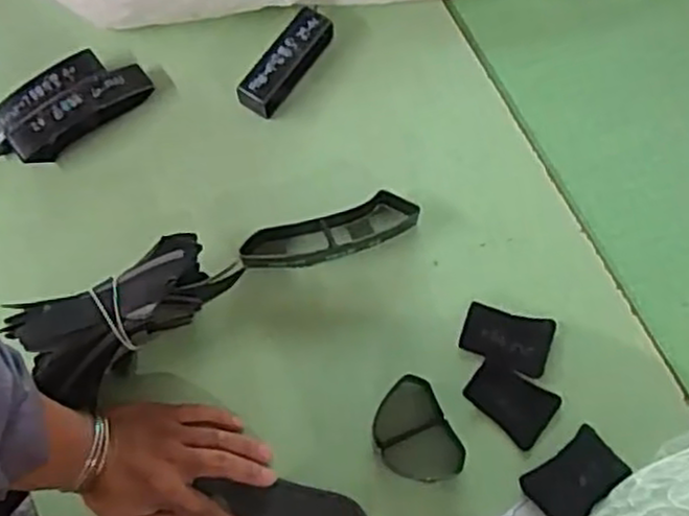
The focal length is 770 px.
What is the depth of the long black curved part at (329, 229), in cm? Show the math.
Opposite edges: (242, 265), (420, 207)
Physical size ≈ 16.6 cm
Apparent size = √((420 − 242)² + (265 − 207)²) = 187 px
Distance from the camera = focal length × physical size / apparent size = 770 × 16.6 / 187 = 68.4 cm
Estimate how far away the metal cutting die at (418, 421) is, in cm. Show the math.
Opposite edges: (398, 380), (450, 478)
Physical size ≈ 9.2 cm
Apparent size = √((450 − 398)² + (478 − 380)²) = 111 px
Distance from the camera = focal length × physical size / apparent size = 770 × 9.2 / 111 = 63.8 cm
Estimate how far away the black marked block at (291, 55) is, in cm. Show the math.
Opposite edges: (323, 15), (249, 108)
Physical size ≈ 11.4 cm
Apparent size = √((323 − 249)² + (108 − 15)²) = 119 px
Distance from the camera = focal length × physical size / apparent size = 770 × 11.4 / 119 = 73.8 cm
